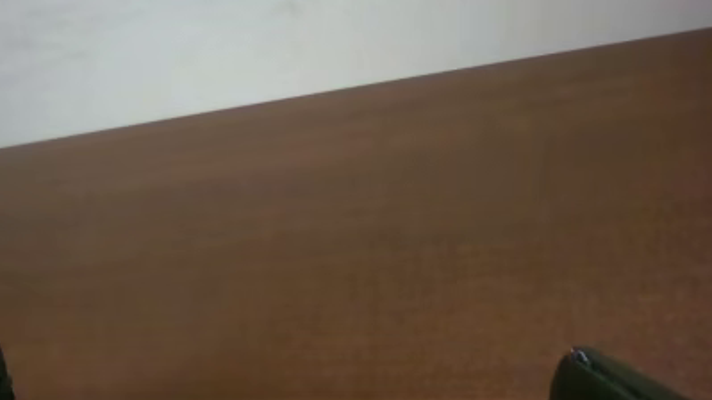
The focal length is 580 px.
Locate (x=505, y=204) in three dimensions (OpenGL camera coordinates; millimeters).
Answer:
(101, -2, -415)

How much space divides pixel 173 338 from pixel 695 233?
1.038 feet

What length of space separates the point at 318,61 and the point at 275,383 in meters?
0.386

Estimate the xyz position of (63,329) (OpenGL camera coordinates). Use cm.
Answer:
(-19.9, -8.8, -37.6)

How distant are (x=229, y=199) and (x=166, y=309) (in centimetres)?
12.8

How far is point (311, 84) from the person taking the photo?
0.627 metres

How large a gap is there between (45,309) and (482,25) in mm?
479

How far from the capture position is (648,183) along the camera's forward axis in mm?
410

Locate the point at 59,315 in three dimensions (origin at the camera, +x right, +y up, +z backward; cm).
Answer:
(-20.8, -8.2, -38.9)

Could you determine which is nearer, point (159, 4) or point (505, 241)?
point (505, 241)

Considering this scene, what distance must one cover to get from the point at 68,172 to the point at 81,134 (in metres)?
0.096

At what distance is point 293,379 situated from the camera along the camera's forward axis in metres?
0.317

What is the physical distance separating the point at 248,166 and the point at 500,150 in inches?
8.47

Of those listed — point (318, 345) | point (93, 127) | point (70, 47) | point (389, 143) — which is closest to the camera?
point (318, 345)

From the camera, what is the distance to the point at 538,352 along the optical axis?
310 mm

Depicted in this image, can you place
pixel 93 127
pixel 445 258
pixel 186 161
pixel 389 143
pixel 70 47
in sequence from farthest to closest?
pixel 93 127, pixel 70 47, pixel 186 161, pixel 389 143, pixel 445 258

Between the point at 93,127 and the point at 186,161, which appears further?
the point at 93,127

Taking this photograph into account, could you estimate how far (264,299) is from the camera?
0.373 metres

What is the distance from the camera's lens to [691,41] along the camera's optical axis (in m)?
0.580

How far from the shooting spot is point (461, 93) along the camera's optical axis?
57.2 cm

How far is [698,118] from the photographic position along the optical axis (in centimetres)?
46.7

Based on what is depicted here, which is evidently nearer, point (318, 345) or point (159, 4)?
point (318, 345)

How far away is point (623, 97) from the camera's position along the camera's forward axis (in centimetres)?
51.3
